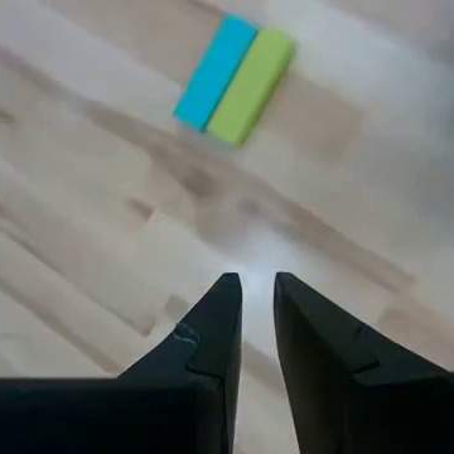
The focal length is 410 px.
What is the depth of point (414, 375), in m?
0.059
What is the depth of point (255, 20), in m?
0.277
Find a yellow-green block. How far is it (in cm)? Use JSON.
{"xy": [262, 67], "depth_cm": 26.3}
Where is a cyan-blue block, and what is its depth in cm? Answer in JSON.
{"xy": [212, 76], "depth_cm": 27.2}
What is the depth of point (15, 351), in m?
0.345
